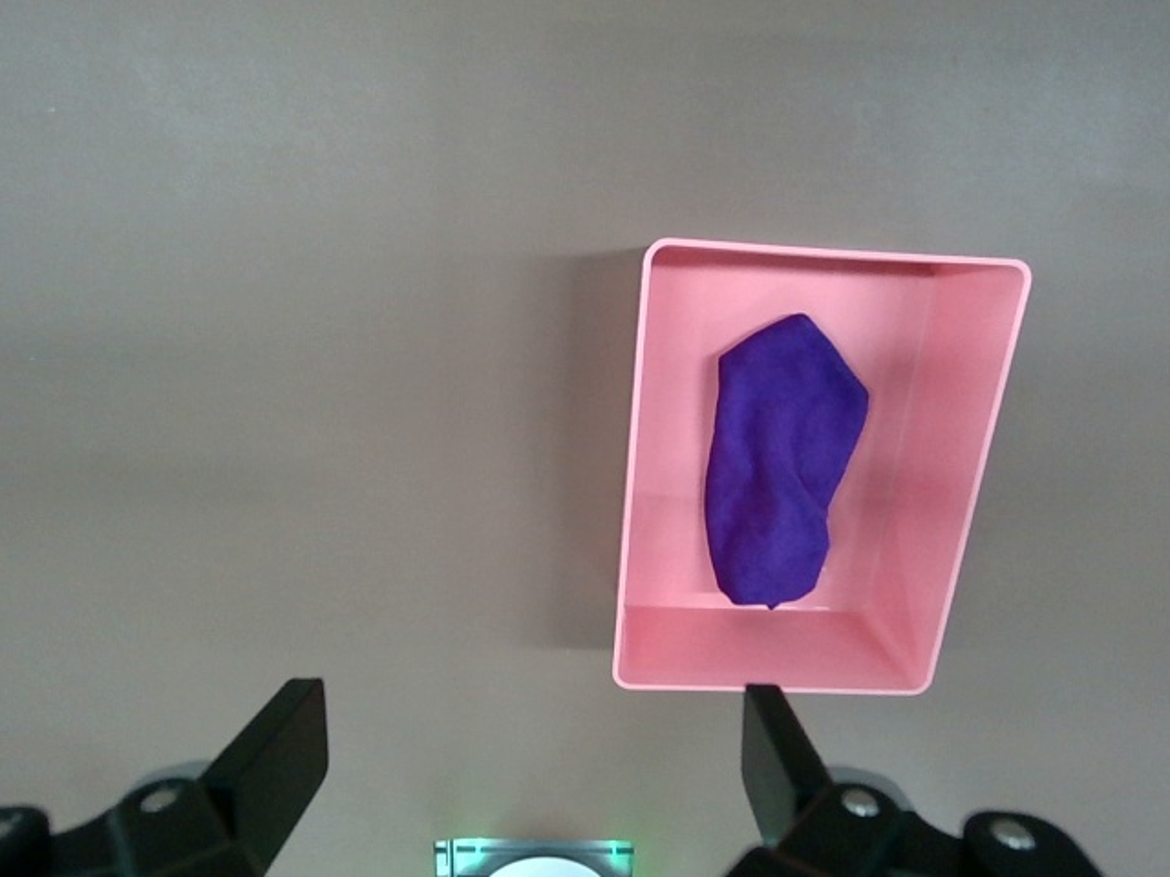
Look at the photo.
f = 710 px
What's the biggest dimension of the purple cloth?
232 millimeters
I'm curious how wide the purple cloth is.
107 millimeters
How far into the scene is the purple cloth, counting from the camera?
535 millimeters
